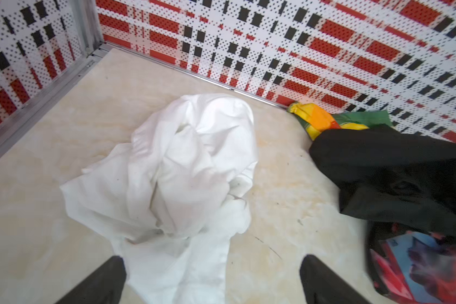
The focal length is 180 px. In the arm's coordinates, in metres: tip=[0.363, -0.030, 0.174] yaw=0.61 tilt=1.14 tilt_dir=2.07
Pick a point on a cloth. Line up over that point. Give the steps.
Cloth: at (160, 196)
Spot straight below the gripper: (177, 294)
Error right in the picture ≈ -0.036 m
Error up in the picture ≈ 0.090 m
Picture right, in the arm's axes = (cos(yaw), sin(yaw)) = (cos(0.61), sin(0.61)) = (0.820, 0.573)
Picture up, in the arm's axes = (-sin(yaw), cos(yaw)) = (-0.573, 0.820)
Move = error right × picture right + error up × picture up = -0.036 × (0.820, 0.573) + 0.090 × (-0.573, 0.820) = (-0.081, 0.053) m
Goal = tip + move = (0.363, -0.030) + (-0.081, 0.053) = (0.282, 0.023) m
Distance to move = √((-0.081)² + 0.053²) = 0.097 m
Lined up before the move (within 0.02 m)? 0.097 ≥ 0.02, so no
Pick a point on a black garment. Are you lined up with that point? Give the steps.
Black garment: at (400, 176)
Spot straight below the gripper: (177, 294)
Error right in the picture ≈ 0.368 m
Error up in the picture ≈ 0.161 m
Picture right, in the arm's axes = (cos(yaw), sin(yaw)) = (cos(0.61), sin(0.61)) = (0.820, 0.573)
Picture up, in the arm's axes = (-sin(yaw), cos(yaw)) = (-0.573, 0.820)
Move = error right × picture right + error up × picture up = 0.368 × (0.820, 0.573) + 0.161 × (-0.573, 0.820) = (0.210, 0.343) m
Goal = tip + move = (0.363, -0.030) + (0.210, 0.343) = (0.573, 0.313) m
Distance to move = √(0.210² + 0.343²) = 0.402 m
Lined up (within 0.02 m)? 0.402 ≥ 0.02, so no
